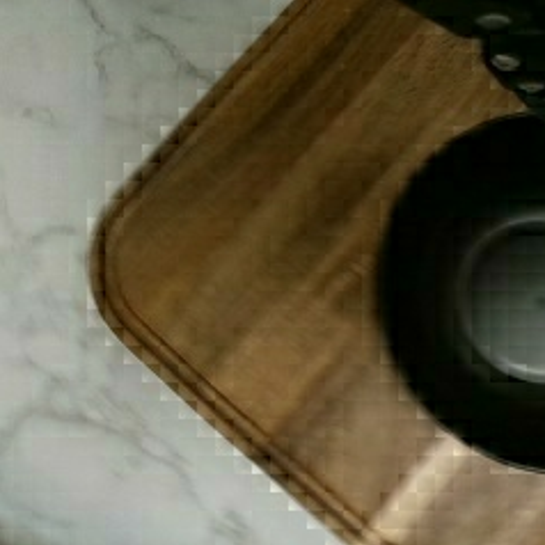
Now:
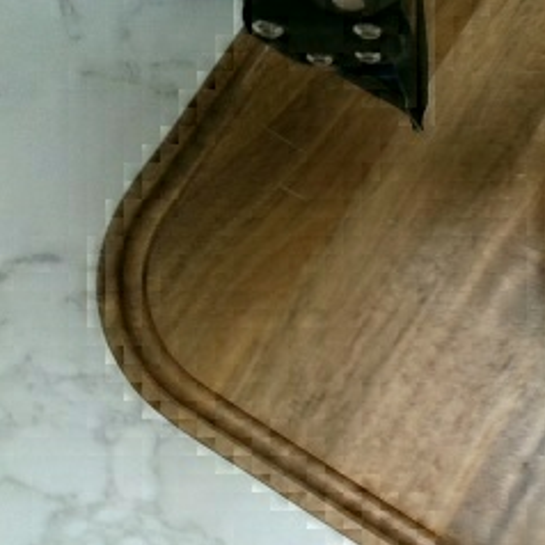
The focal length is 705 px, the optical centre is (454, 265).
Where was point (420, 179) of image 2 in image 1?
[292, 209]
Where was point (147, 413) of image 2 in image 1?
[109, 331]
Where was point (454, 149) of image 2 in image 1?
[318, 193]
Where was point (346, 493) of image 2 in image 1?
[213, 397]
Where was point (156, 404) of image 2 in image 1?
[110, 325]
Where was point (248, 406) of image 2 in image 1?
[164, 335]
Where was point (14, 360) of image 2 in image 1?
[39, 287]
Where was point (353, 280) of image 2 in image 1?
[239, 268]
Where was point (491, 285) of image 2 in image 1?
[326, 284]
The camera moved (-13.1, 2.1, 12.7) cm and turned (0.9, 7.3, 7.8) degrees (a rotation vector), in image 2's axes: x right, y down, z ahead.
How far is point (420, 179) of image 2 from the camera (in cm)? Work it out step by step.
Match in image 1: (292, 209)
Lens distortion: small
Corrected for the turn = (292, 209) rotated by (-0.9, -7.3, -7.8) degrees = (189, 248)
Parallax in x = 189 − 420 = -231 px
Pixels from centre = 189 − 454 = -265 px
Depth = (focal length × move right − pixels from centre × move ahead) ÷ parallax = (705 × (-13.1) − (-265) × 12.7) ÷ (-231) = (-9235.5 − (-3365.5)) ÷ (-231) = -5870 ÷ (-231) = 25.4 cm
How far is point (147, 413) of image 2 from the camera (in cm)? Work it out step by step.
Match in image 1: (109, 331)
Lens distortion: small
Corrected for the turn = (109, 331) rotated by (-0.9, -7.3, -7.8) degrees = (3, 404)
Parallax in x = 3 − 147 = -144 px
Pixels from centre = 3 − 454 = -451 px
Depth = (focal length × move right − pixels from centre × move ahead) ÷ parallax = (705 × (-13.1) − (-451) × 12.7) ÷ (-144) = (-9235.5 − (-5727.7)) ÷ (-144) = -3507.8 ÷ (-144) = 24.4 cm
